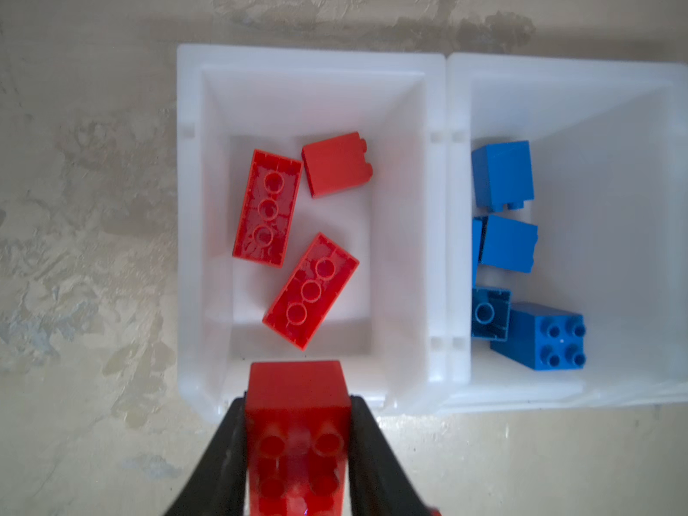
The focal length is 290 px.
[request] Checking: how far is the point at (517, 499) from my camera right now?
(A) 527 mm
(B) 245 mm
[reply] B
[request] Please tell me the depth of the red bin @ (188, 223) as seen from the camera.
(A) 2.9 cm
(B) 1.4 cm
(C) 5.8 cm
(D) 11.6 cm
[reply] D
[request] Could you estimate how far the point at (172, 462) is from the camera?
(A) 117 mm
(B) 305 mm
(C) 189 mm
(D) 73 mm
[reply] C
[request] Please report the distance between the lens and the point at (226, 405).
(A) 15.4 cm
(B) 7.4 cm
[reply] A
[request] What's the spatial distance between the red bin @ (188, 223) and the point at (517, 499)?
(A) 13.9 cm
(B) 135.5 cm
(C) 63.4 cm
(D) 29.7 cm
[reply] D
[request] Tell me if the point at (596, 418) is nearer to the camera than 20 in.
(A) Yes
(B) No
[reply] A
